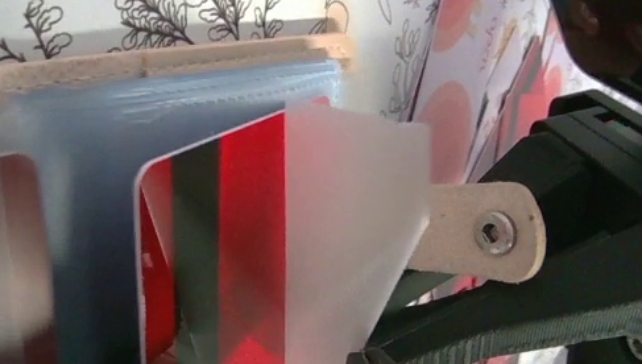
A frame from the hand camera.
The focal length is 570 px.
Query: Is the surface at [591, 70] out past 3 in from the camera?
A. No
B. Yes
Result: B. Yes
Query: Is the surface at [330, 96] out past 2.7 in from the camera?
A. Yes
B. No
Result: A. Yes
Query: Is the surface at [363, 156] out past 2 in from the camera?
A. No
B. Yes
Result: B. Yes
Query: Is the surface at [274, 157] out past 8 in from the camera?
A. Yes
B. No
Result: B. No
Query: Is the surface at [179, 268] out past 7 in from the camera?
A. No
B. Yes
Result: A. No
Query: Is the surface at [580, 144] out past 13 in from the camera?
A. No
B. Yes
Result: A. No
